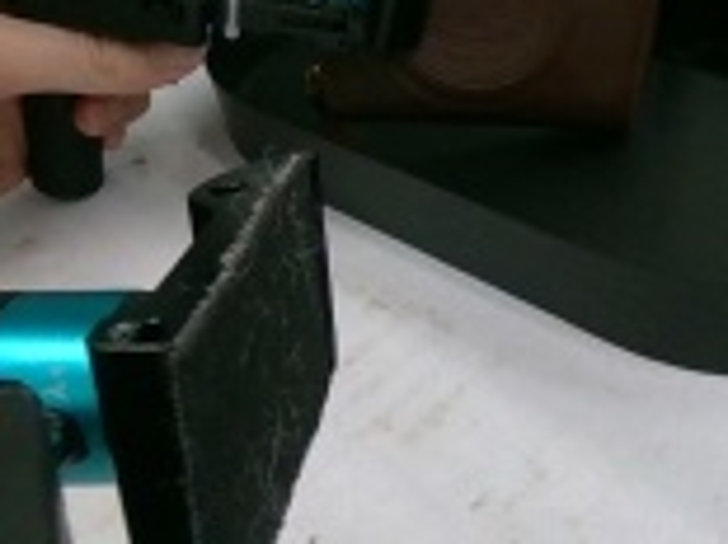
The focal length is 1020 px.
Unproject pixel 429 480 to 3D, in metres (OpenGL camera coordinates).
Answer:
(0.016, -0.049, -0.239)

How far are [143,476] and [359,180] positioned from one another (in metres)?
0.238

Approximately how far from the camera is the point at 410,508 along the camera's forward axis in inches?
9.21

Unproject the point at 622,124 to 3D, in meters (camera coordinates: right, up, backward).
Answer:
(0.085, 0.049, -0.328)

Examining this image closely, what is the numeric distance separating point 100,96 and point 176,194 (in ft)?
0.147

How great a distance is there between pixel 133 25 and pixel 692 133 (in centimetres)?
17.4

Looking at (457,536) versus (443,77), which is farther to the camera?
(443,77)

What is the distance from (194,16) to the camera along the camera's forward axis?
28.4 centimetres

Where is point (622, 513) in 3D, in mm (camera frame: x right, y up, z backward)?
(57, -54, -219)

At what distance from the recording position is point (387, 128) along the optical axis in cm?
36.8

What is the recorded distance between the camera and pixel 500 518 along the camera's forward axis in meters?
0.226

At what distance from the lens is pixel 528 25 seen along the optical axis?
0.312m

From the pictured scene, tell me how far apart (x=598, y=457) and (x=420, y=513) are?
0.043 metres

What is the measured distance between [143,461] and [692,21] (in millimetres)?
329

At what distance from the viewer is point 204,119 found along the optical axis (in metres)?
0.401

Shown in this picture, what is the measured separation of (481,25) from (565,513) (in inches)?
6.33

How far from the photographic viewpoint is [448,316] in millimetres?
283

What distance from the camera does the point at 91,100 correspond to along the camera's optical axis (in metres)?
0.337

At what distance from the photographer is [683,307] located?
0.772 feet
